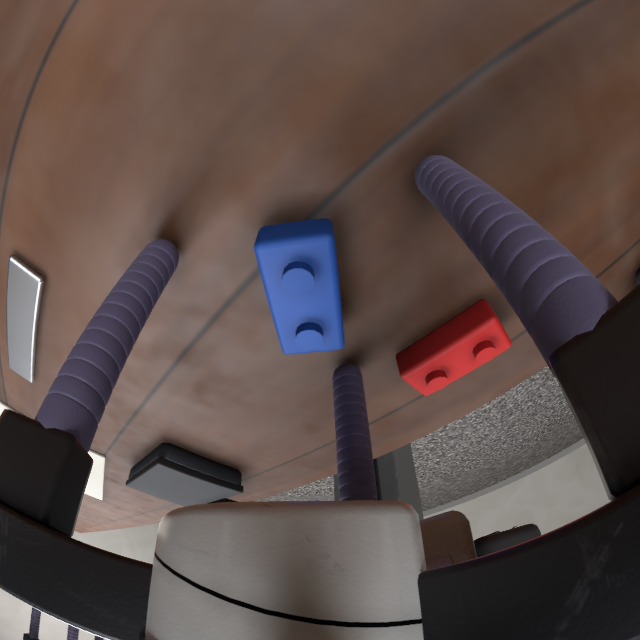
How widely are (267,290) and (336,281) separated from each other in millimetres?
27

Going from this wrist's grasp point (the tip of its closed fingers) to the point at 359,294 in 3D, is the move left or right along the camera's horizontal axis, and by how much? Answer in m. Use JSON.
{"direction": "right", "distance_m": 0.022}

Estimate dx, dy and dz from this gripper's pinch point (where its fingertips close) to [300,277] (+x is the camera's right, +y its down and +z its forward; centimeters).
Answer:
(-0.3, 0.5, -2.6)

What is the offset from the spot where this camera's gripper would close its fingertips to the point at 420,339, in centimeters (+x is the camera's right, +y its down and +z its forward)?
(5.8, 3.1, 2.6)

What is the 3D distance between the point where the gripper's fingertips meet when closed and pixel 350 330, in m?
0.040

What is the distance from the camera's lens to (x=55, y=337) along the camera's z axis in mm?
163

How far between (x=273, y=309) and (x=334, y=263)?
1.28 inches

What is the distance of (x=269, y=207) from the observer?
0.118 m

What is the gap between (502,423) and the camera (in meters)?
1.778

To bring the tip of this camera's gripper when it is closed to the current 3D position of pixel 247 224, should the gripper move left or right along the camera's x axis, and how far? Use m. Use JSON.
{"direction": "left", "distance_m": 0.026}

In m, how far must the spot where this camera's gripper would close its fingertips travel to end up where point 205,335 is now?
0.069

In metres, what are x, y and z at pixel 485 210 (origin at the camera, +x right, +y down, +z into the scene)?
(0.038, -0.025, 0.062)

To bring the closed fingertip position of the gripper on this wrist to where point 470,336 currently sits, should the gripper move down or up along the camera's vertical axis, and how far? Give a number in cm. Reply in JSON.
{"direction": "down", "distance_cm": 2.9}

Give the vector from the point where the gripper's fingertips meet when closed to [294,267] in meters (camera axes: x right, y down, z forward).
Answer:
(-0.006, 0.002, -0.028)

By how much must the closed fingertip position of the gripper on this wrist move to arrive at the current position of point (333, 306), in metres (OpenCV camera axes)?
(0.009, 0.015, -0.010)

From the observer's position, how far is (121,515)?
22.17 inches

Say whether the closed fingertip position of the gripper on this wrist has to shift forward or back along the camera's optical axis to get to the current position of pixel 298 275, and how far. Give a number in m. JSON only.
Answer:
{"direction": "back", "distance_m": 0.027}

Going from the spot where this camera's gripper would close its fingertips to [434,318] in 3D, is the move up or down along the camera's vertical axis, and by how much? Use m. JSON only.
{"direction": "down", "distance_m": 0.020}

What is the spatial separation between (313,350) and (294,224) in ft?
0.191

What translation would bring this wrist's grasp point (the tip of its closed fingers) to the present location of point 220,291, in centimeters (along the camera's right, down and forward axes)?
(-4.3, 0.7, 0.5)
